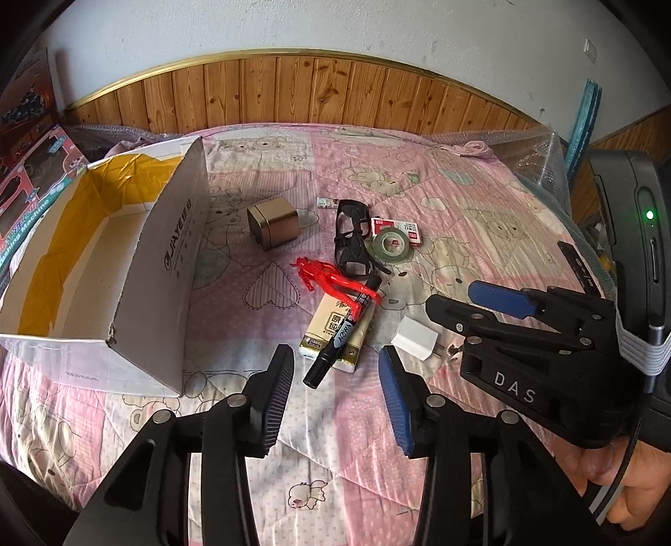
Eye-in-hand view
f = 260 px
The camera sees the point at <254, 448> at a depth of 6.6cm.
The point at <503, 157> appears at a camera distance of 69.4cm.
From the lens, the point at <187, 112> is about 48.4cm away.
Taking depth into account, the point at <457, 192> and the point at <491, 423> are 54.2cm apart.
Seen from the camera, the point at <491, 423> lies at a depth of 6.7cm.
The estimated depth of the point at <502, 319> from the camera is 30.1cm.
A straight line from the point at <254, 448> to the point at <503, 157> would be 102.1cm long.
